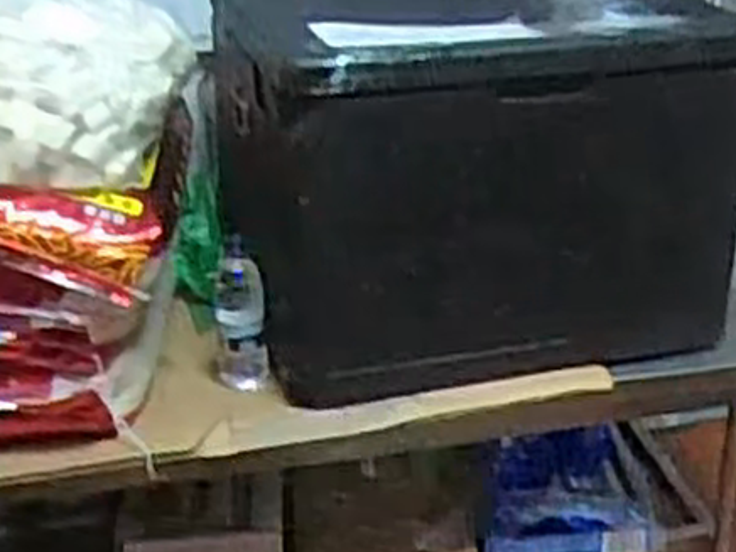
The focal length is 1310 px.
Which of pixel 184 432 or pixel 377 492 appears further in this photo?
pixel 377 492

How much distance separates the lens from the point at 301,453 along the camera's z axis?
5.728 ft

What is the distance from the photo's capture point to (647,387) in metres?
1.770

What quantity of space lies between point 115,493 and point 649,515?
807 mm

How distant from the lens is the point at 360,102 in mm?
1640

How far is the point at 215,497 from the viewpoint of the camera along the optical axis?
5.921 ft

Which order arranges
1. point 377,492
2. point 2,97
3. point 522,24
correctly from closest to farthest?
point 2,97 < point 522,24 < point 377,492

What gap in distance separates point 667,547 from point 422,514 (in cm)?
38.7

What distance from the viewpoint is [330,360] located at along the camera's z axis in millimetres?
1759

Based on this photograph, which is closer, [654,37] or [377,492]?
[654,37]

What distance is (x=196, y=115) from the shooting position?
209.5 cm

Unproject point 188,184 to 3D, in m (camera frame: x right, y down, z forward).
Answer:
(-0.282, -0.144, 2.108)

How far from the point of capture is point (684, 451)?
2206 millimetres

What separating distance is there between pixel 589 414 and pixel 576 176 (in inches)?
13.47

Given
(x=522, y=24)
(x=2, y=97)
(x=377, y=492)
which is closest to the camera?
(x=2, y=97)

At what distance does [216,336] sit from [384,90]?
0.421 m

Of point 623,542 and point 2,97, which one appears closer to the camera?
point 2,97

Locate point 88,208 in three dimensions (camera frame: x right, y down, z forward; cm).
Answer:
(-33.4, -8.1, 161.8)

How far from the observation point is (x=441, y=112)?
169.0cm

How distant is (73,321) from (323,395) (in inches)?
13.35

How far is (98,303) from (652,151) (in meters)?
0.796

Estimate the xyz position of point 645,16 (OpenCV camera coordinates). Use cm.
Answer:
(37.1, -34.8, 173.4)

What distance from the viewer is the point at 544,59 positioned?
65.40 inches
